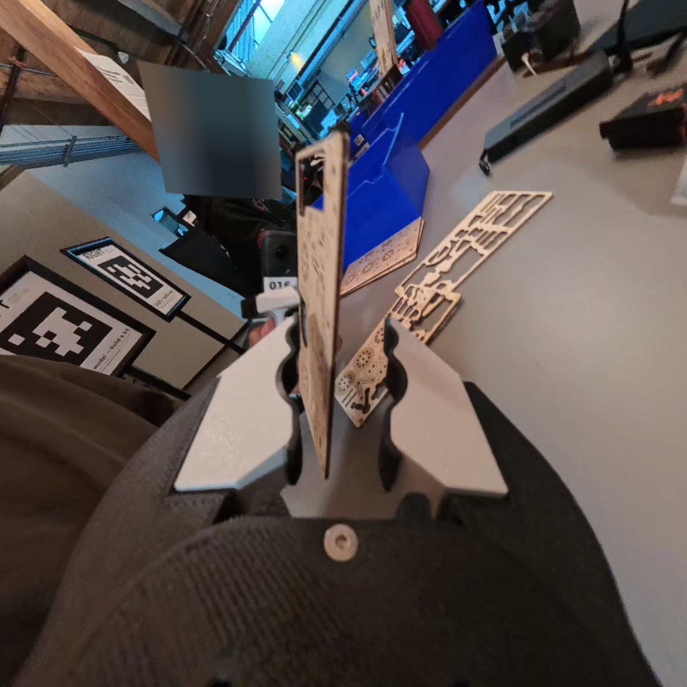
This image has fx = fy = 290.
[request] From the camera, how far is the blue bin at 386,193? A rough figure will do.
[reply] 427 millimeters
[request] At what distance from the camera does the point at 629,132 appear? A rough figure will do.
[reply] 232 millimeters
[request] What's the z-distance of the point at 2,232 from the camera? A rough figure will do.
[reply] 3106 millimeters
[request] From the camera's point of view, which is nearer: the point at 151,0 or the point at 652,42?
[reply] the point at 652,42
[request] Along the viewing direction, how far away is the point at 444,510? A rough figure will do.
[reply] 65 millimeters
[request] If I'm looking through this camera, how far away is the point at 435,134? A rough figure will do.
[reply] 656 millimeters
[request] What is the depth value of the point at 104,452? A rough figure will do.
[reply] 301 millimeters
